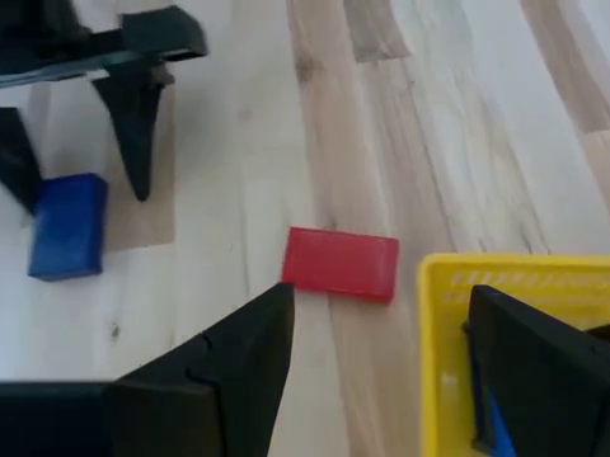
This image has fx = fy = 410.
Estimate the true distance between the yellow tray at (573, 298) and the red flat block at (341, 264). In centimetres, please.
12.0 cm
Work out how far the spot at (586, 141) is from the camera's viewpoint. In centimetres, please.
24.9 cm
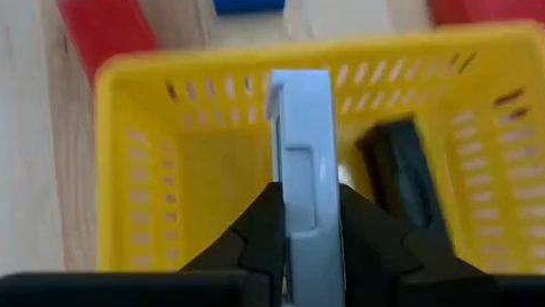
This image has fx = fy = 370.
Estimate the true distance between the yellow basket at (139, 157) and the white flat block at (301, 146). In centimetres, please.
6.7 cm
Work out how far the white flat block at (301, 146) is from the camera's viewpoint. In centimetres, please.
8.9 cm
